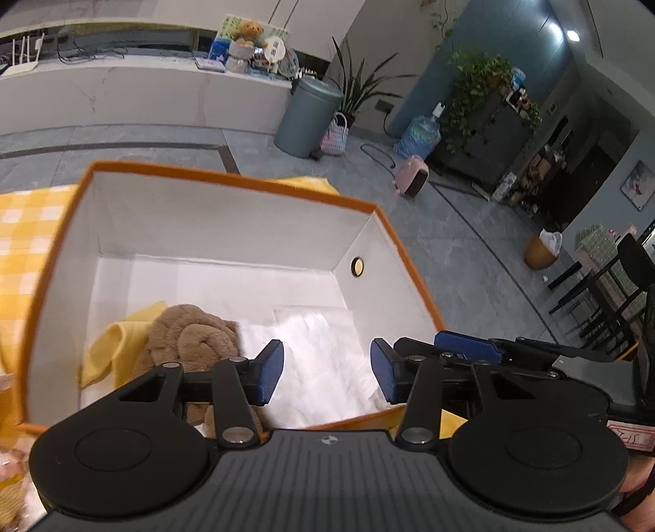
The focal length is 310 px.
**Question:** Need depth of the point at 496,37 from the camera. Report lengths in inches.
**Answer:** 64.9 inches

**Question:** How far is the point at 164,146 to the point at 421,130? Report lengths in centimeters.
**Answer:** 178.0 centimeters

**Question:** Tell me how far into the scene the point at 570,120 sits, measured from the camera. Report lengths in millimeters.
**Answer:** 3048 millimeters

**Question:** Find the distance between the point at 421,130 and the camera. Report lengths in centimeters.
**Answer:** 205.1 centimeters

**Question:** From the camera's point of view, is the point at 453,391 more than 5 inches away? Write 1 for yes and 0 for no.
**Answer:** 0

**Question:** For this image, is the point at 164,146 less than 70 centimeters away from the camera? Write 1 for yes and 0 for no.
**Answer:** 0

